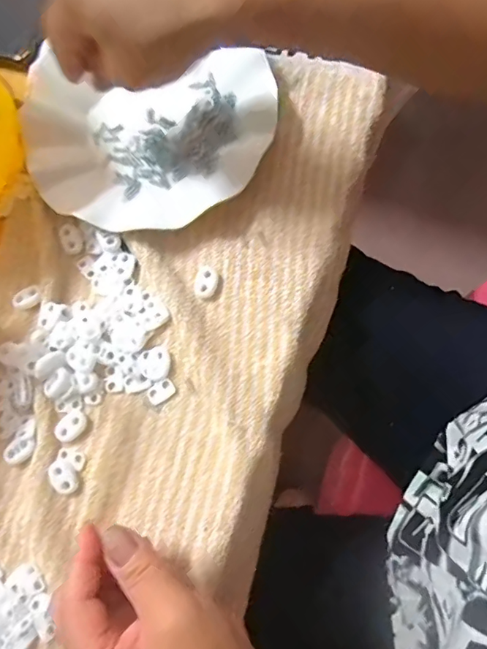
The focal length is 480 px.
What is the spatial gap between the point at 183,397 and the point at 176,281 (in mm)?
80

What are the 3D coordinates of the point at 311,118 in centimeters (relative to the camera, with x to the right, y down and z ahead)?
(5.1, -15.5, 35.9)

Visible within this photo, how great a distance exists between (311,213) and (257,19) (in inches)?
5.50

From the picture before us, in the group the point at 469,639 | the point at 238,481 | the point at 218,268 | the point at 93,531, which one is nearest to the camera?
the point at 469,639

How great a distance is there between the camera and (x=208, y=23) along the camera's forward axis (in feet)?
0.760

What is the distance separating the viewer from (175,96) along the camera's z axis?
0.370 m

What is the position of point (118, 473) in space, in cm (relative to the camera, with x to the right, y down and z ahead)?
(-8.2, 9.7, 31.7)

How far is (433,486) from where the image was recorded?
13.37 inches

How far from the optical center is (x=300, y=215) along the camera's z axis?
13.61 inches

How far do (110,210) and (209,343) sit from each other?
122 millimetres

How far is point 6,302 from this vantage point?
349 mm

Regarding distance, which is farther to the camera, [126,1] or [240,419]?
[240,419]

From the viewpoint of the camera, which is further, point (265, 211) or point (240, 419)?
point (265, 211)

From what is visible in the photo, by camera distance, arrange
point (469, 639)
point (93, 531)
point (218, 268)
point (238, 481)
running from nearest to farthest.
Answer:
point (469, 639) < point (93, 531) < point (238, 481) < point (218, 268)

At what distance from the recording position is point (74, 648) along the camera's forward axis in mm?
225

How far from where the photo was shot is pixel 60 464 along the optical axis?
12.51 inches

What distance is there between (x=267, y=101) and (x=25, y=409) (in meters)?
0.275

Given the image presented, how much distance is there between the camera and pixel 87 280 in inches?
13.65

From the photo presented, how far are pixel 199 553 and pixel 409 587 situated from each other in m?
0.140

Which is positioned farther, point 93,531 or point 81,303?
point 81,303

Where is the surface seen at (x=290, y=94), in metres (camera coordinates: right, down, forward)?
(0.036, -0.176, 0.365)

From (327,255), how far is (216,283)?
8.0 cm

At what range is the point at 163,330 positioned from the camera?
335 millimetres
